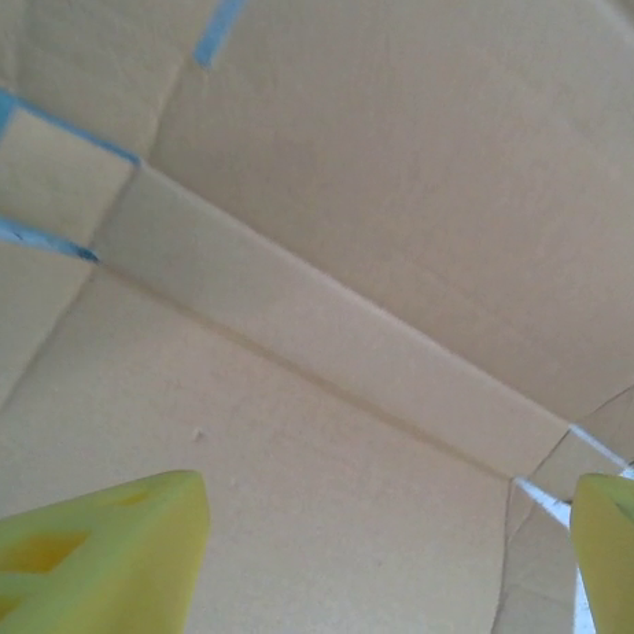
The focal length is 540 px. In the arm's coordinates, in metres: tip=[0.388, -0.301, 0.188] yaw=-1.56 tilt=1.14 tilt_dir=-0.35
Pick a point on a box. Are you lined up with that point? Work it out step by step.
Box: pixel (395, 222)
Spot straight below the gripper: (131, 565)
Offset right in the picture ≈ 0.057 m
Offset up in the picture ≈ 0.138 m
Picture right, in the arm's axes = (cos(yaw), sin(yaw)) = (cos(-1.56), sin(-1.56)) = (0.011, -1.000)
Picture up, in the arm's axes = (-sin(yaw), cos(yaw)) = (1.000, 0.011)
Move = offset right × picture right + offset up × picture up = 0.057 × (0.011, -1.000) + 0.138 × (1.000, 0.011) = (0.139, -0.055) m
Goal = tip + move = (0.388, -0.301) + (0.139, -0.055) = (0.527, -0.356) m
Length of the move = √(0.139² + (-0.055)²) = 0.149 m
Lined up (within 0.02 m)? 0.149 ≥ 0.02, so no
